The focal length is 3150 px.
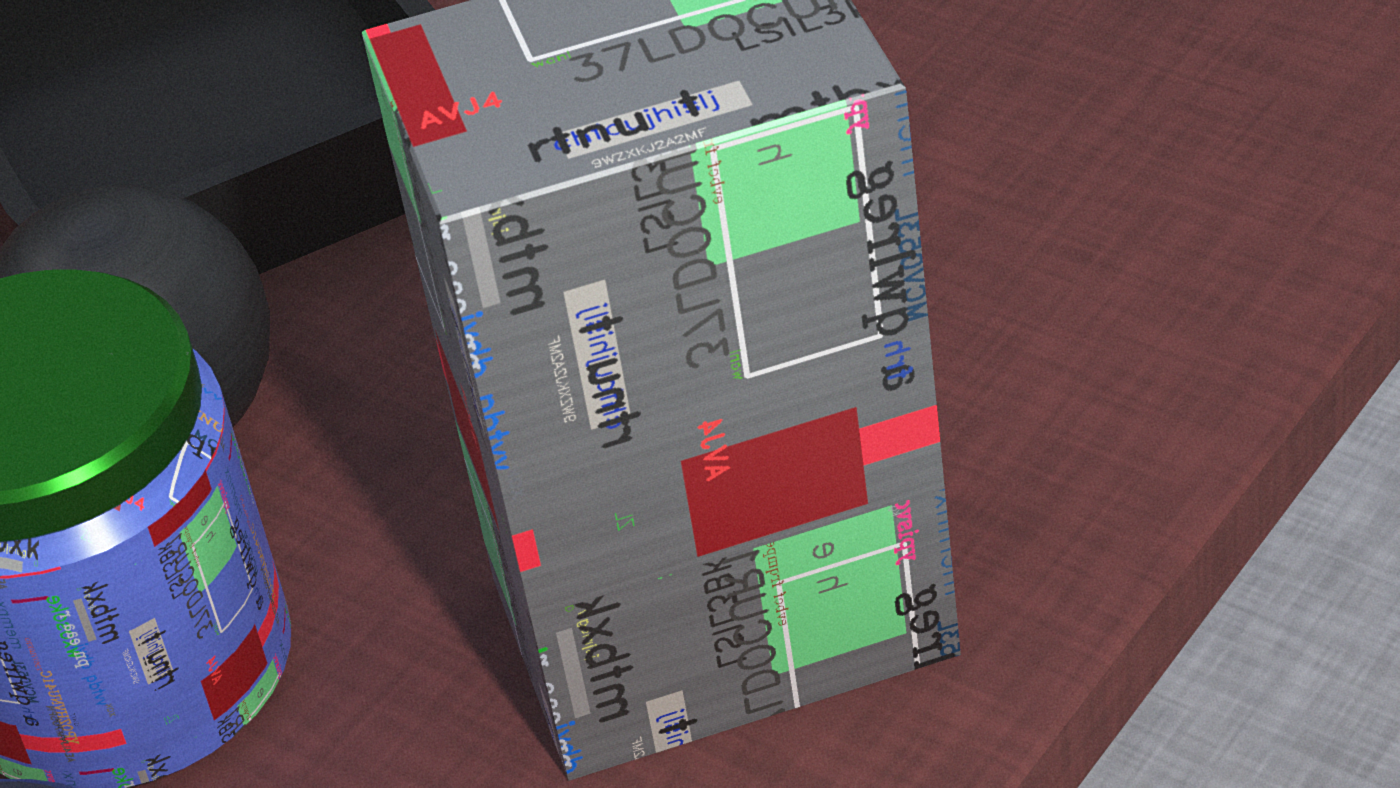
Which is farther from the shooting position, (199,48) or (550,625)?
(199,48)

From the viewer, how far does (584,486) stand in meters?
0.665

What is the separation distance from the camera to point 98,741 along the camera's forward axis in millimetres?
719

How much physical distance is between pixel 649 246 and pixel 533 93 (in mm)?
40

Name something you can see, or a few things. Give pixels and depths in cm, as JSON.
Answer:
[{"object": "box", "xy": [680, 350], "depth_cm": 64.9}]

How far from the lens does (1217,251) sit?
830 mm

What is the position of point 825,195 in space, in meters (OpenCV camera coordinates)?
(0.025, -0.040, 0.634)

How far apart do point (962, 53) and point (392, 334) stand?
0.616ft

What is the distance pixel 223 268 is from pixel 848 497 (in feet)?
0.607

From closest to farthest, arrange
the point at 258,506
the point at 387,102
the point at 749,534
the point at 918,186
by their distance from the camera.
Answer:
the point at 387,102 → the point at 749,534 → the point at 258,506 → the point at 918,186

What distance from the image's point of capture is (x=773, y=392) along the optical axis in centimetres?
66.4

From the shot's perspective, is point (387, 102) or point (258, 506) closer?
point (387, 102)

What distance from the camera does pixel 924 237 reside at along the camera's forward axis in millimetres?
848

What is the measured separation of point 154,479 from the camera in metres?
0.691

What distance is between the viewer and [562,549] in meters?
0.675

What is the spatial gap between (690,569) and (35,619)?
0.144m

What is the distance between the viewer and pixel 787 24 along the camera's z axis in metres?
0.642

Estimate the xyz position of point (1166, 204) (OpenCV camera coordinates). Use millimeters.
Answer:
(125, -51, 846)
